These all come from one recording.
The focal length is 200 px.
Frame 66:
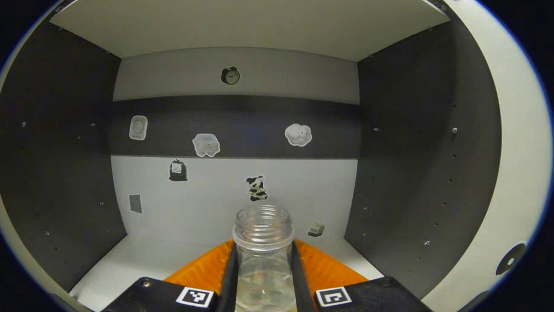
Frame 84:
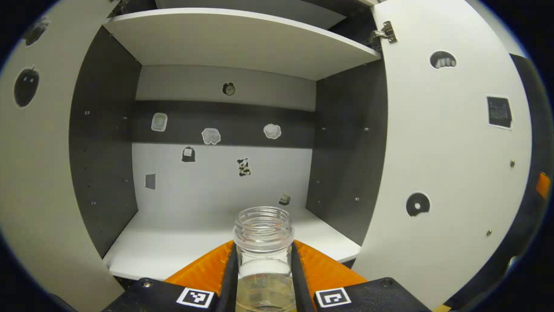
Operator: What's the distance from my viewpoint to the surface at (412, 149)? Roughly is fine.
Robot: The distance between the lens and the surface at (412, 149) is 10 in.
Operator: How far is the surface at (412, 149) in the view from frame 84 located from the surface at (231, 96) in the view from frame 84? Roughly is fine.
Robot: Measured in 3D, the distance from the surface at (412, 149) in the view from frame 84 to the surface at (231, 96) in the view from frame 84 is 16 in.
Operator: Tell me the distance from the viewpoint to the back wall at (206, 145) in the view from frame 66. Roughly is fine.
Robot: Relative to the camera, the back wall at (206, 145) in the view from frame 66 sits at a depth of 12 in.
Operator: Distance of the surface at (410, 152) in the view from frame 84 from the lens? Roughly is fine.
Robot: The scene depth at the surface at (410, 152) in the view from frame 84 is 10 in.
